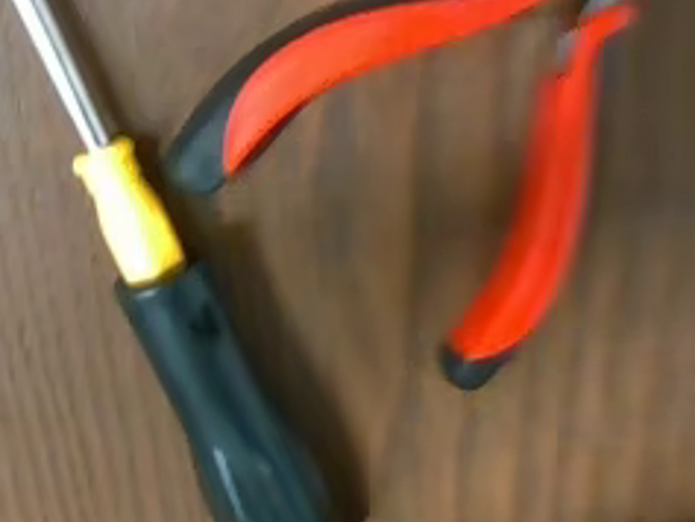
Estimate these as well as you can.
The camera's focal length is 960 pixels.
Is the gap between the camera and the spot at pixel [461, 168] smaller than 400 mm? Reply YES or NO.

YES

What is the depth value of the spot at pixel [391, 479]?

~20.8 cm

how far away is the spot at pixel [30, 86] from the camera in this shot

~16.5 cm

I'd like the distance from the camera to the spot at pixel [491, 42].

~18.1 cm

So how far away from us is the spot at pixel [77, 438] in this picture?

~18.8 cm

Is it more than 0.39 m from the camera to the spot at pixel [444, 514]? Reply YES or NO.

NO

